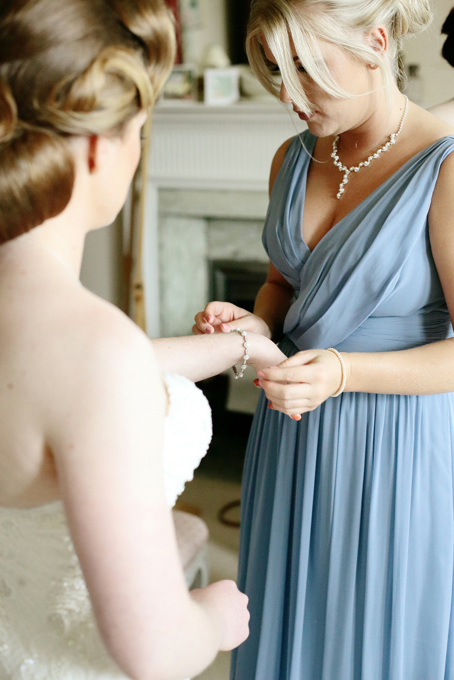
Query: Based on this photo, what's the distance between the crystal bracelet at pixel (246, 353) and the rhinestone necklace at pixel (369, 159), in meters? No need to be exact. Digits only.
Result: 0.3
